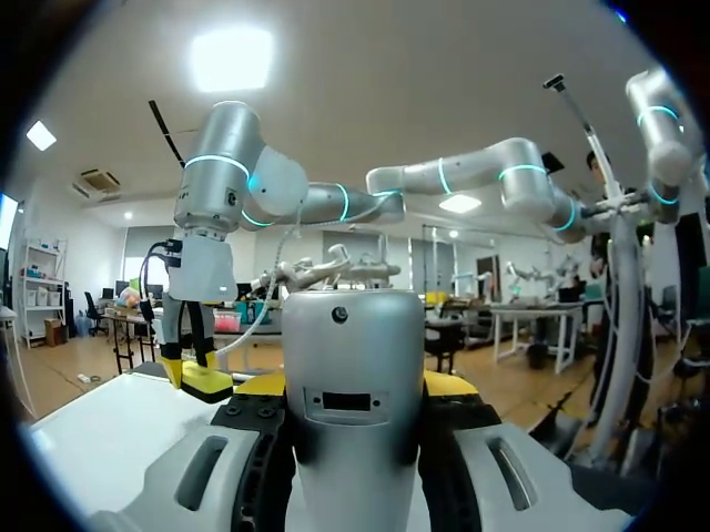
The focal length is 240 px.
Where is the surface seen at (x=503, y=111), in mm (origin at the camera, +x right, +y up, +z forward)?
(1403, 1603, 1571)

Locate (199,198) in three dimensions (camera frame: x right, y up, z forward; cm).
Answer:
(-18.5, 8.7, 21.4)

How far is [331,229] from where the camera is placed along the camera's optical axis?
5209 mm

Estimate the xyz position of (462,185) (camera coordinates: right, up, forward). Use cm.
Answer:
(25.2, 22.0, 51.5)

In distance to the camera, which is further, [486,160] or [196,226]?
[486,160]

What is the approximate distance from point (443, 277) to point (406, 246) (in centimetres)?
135.8

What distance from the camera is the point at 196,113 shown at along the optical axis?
1441 mm

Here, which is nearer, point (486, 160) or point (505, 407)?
point (486, 160)

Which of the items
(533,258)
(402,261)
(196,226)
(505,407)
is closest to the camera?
(196,226)

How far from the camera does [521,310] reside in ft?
8.455

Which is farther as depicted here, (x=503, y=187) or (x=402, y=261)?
(x=402, y=261)

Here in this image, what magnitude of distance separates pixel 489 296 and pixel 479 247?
134.9 centimetres

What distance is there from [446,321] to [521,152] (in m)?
1.780

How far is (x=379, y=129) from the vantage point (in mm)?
2126

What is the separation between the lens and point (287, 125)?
1.984 metres

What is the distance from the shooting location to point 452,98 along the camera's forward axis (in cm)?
156.4

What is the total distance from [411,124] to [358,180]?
1.382 meters

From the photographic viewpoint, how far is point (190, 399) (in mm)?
291

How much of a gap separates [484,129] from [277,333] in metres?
2.701

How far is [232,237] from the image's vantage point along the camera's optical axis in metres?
4.471

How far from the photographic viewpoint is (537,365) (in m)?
2.228

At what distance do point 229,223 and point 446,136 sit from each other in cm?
265.2

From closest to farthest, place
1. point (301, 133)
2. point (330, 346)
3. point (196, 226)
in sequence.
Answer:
point (330, 346) < point (196, 226) < point (301, 133)
